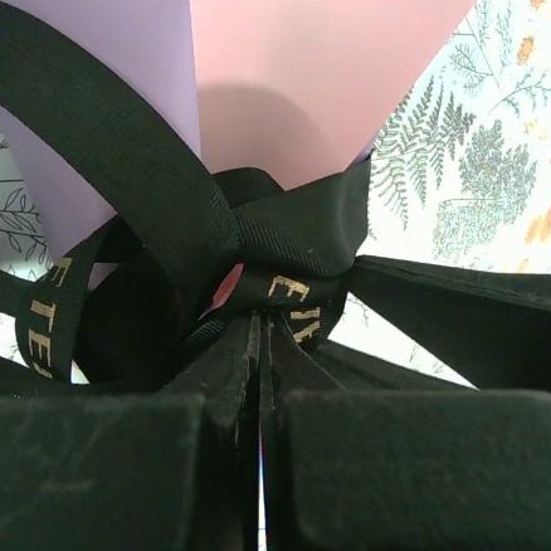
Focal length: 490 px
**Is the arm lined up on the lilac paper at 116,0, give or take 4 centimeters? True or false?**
false

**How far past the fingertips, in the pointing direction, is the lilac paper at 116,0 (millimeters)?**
15 millimeters

